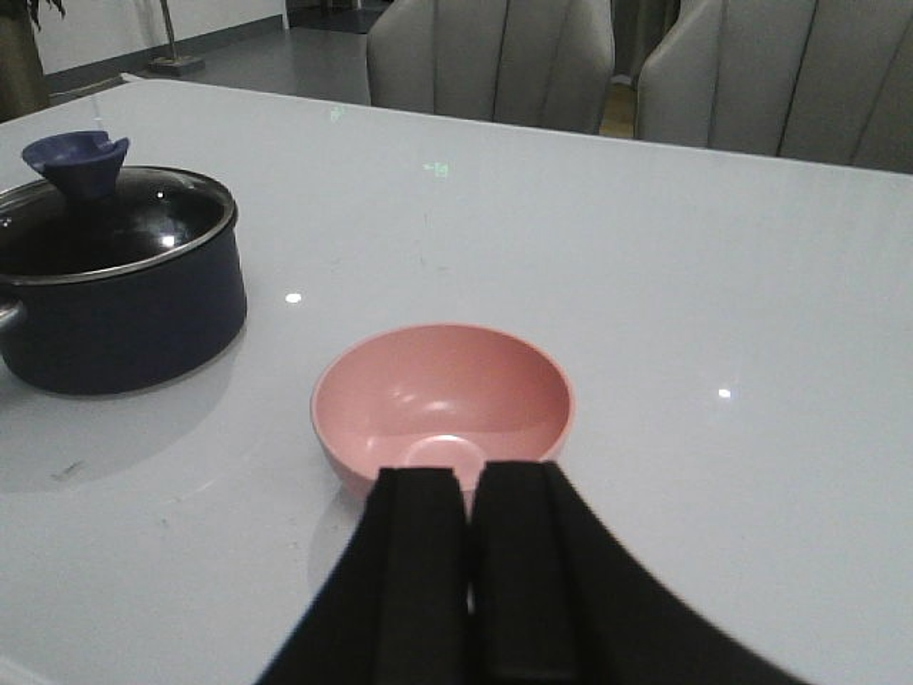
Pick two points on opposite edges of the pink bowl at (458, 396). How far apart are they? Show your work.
Physical size ≈ 13.4 cm
Edge pixels: (311, 415), (572, 401)
Size in pixels = √((572 − 311)² + (415 − 401)²) = 261 px
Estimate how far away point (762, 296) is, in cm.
56.4
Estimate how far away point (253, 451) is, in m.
0.41
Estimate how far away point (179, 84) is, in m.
1.08
